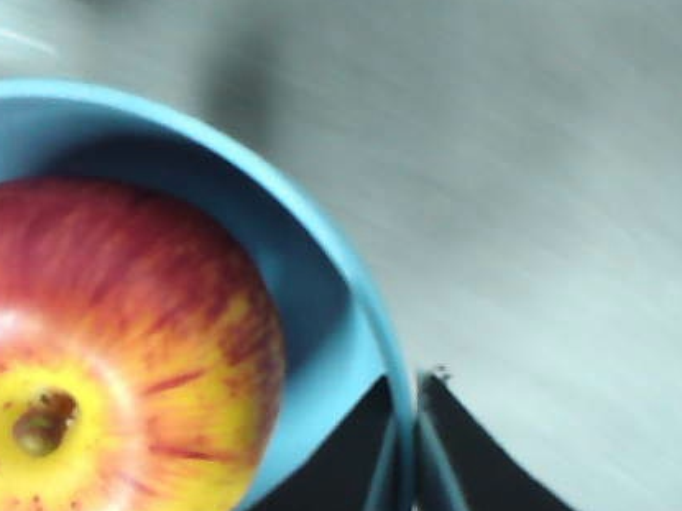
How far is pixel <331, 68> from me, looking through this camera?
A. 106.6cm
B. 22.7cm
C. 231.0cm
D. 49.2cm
B.

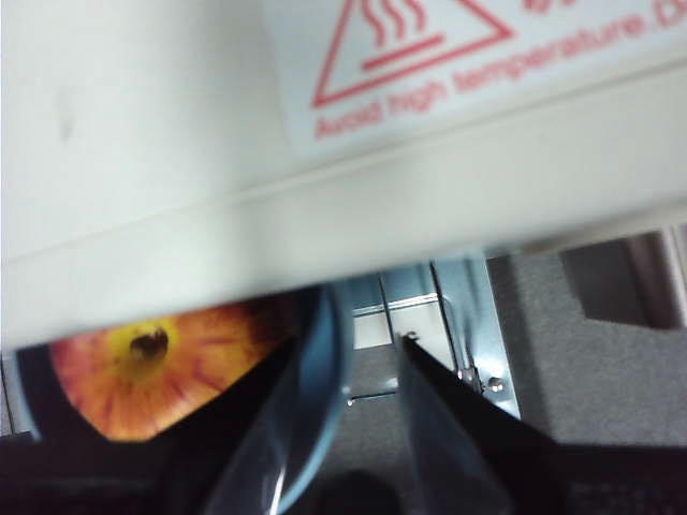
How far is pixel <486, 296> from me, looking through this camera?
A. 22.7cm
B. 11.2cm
A.

